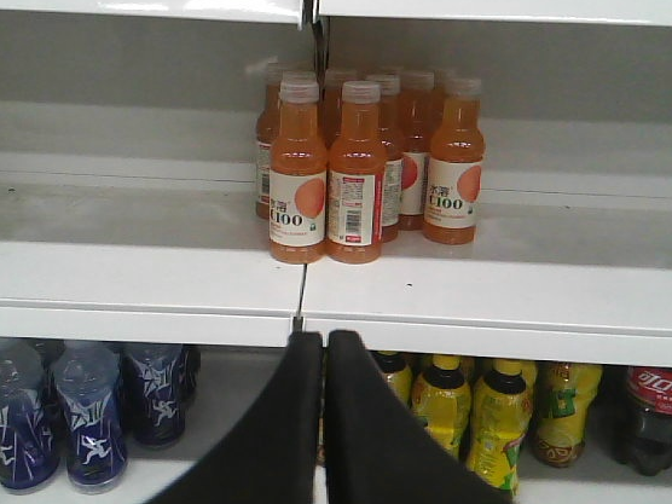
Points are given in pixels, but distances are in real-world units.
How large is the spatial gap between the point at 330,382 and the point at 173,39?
2.576ft

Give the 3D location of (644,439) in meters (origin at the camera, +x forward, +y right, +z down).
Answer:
(0.783, 0.390, 0.237)

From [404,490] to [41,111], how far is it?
89.8 cm

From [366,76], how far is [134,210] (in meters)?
0.350

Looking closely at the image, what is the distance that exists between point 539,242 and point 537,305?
166mm

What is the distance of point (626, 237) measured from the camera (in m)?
0.772

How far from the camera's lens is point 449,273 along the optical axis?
657 millimetres

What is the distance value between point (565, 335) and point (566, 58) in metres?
0.417

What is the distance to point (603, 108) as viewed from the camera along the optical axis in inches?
32.27

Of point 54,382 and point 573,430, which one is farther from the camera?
point 573,430

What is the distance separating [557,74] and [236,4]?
0.519 meters

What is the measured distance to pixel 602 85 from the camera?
0.808m

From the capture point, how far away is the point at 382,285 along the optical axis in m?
0.625

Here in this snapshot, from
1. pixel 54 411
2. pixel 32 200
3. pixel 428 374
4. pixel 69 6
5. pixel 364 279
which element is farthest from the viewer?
pixel 32 200

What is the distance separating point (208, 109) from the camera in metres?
0.826

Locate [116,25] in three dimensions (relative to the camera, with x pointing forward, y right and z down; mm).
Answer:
(780, -290, -300)

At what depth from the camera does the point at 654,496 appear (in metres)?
0.773

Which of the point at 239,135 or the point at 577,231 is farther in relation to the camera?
the point at 239,135

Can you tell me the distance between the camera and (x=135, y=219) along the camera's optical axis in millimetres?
761

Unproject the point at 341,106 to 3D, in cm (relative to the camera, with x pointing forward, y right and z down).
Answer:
(63.7, 0.6, -15.6)

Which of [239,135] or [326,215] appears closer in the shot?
[326,215]

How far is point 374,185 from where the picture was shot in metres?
0.633

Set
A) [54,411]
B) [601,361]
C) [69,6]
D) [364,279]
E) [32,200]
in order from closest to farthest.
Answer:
1. [69,6]
2. [601,361]
3. [364,279]
4. [54,411]
5. [32,200]
